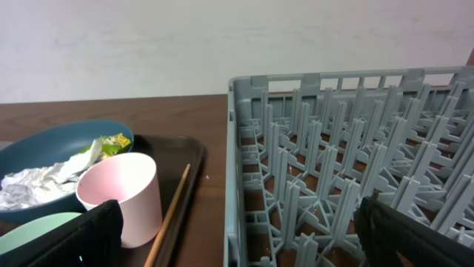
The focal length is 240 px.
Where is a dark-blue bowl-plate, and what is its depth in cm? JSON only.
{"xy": [47, 148], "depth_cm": 39.3}
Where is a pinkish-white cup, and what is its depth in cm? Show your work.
Location: (121, 179)
Edge pixels: (99, 163), (160, 227)
Size in pixels = √((160 − 99)² + (227 − 163)²) = 88 px
True size ≈ 9.7 cm
Distance = focal length × true size ÷ size in pixels = 240 × 9.7 ÷ 88 = 26.5 cm
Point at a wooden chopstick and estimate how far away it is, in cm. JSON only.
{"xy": [158, 239], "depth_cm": 26.6}
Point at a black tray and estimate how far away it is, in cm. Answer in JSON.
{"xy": [175, 151], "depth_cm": 41.4}
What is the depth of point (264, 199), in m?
0.298
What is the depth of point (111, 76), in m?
0.597
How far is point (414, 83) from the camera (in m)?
0.439
